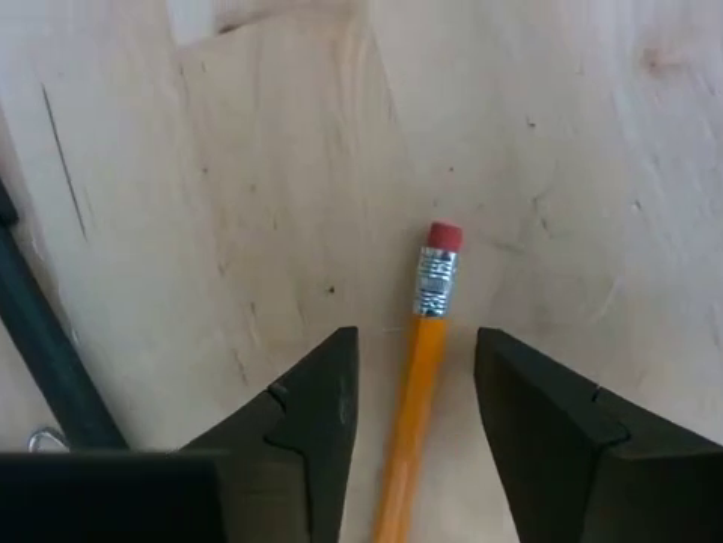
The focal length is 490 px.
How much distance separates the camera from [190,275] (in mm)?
111

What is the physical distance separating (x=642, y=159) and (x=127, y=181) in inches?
4.31

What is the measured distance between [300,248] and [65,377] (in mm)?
62

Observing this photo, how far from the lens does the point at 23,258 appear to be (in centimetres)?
11.6

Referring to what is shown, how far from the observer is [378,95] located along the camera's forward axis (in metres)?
0.101

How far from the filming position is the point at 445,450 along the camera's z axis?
10.7 cm

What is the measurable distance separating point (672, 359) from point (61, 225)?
137mm

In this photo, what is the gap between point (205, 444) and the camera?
0.200 ft

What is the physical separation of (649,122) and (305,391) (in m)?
0.083

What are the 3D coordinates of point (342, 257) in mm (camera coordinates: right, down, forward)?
(-4, -3, 106)

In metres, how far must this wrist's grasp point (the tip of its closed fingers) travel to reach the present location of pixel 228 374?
0.045

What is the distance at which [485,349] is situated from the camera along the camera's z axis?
0.099 metres

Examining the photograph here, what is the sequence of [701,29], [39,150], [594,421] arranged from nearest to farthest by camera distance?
[594,421]
[701,29]
[39,150]

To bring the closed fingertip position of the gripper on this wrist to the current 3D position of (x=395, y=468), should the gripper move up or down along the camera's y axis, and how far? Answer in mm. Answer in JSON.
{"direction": "down", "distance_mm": 25}

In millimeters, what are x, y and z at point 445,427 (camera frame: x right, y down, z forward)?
(18, 34, 107)

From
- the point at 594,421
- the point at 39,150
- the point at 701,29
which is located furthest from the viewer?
the point at 39,150

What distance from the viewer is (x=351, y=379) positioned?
8.8cm

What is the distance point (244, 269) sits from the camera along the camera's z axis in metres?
0.109

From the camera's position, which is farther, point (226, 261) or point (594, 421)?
point (226, 261)

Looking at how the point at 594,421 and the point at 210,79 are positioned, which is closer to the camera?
the point at 594,421

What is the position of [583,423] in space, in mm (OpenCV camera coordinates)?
(30, 20, 65)

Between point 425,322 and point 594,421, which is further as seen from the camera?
point 425,322

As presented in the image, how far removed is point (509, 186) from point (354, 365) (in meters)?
0.048

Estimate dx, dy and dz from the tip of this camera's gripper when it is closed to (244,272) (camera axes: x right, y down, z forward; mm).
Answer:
(-40, -17, 0)

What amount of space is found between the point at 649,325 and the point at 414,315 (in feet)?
0.159

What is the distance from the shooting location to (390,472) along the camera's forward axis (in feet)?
0.351

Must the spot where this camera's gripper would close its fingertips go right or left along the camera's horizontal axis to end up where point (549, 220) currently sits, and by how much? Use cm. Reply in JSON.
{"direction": "right", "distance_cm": 2.4}
